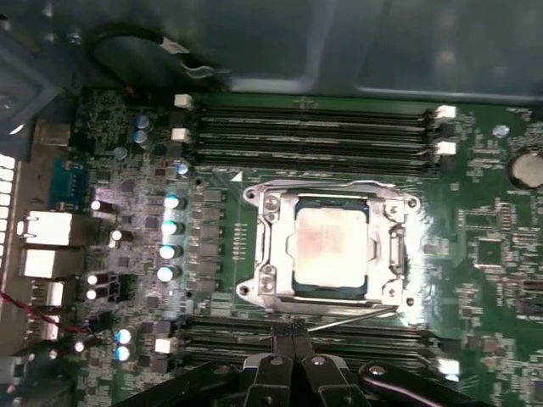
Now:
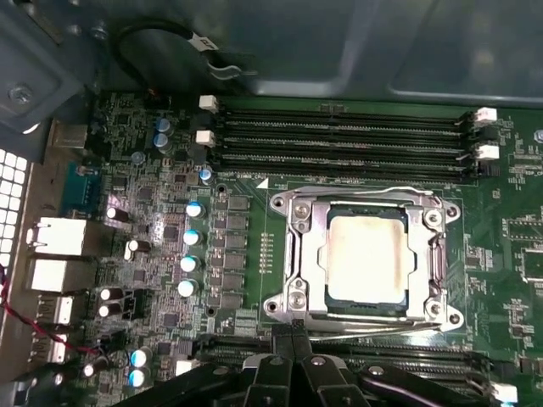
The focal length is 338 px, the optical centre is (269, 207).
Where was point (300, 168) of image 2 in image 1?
[272, 162]
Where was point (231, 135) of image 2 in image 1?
[207, 131]
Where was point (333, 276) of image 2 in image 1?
[300, 263]
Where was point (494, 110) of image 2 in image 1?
[452, 108]
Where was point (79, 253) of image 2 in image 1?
[66, 243]
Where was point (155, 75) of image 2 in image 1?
[133, 74]
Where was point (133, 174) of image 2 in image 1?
[116, 168]
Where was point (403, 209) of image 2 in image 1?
[366, 200]
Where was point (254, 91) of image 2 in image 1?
[229, 87]
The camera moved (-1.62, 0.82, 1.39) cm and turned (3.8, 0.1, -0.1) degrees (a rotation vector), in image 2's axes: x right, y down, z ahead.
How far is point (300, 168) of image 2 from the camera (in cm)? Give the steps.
Same point in image 1: (272, 162)
Lens distortion: small
Without the rotation = (272, 162) rotated by (-3.8, -0.1, 0.1) degrees = (271, 185)
Disparity in x = 271 − 300 = -29 px
Pixels from centre = 271 − 269 = 2 px
Depth = (focal length × move right − pixels from centre × move ahead) / disparity = (338 × (-1.62) − 2 × 1.39) / (-29) = (-547.56 − 2.78) / (-29) = -550.34 / (-29) = 19.0 cm
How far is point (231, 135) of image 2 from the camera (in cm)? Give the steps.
Same point in image 1: (207, 131)
Lens distortion: small
Without the rotation = (207, 131) rotated by (-3.8, -0.1, 0.1) degrees = (207, 154)
Disparity in x = 207 − 231 = -24 px
Pixels from centre = 207 − 269 = -62 px
Depth = (focal length × move right − pixels from centre × move ahead) / disparity = (338 × (-1.62) − (-62) × 1.39) / (-24) = (-547.56 − (-86.18)) / (-24) = -461.38 / (-24) = 19.2 cm
